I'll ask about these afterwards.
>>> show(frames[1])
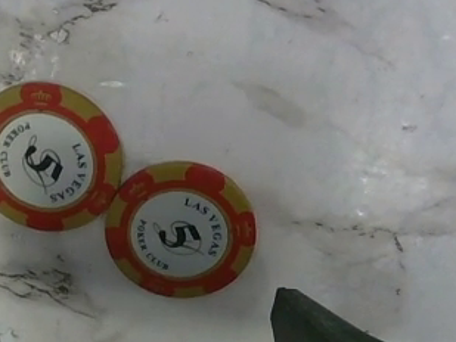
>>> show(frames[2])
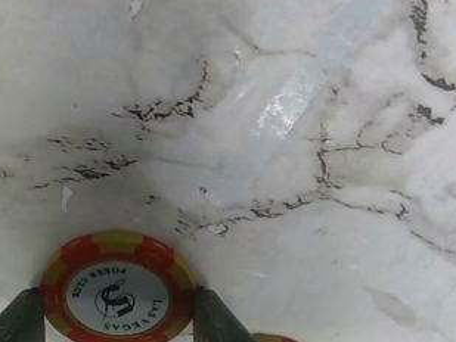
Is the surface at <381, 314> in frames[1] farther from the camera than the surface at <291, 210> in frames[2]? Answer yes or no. yes
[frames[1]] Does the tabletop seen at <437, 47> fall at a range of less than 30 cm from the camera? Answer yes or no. yes
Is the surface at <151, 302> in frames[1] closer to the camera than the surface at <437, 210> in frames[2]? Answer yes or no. no
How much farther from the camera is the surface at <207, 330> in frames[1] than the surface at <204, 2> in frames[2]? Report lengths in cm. 5.7
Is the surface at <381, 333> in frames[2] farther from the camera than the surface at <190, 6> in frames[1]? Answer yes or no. yes
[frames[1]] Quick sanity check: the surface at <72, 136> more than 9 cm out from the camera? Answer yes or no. yes
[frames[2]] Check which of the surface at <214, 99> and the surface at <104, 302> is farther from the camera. surface at <104, 302>
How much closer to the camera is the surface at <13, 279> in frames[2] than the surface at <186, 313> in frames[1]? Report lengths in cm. 2.5
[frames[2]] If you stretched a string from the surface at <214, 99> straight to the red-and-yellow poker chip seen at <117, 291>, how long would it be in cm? 5.5
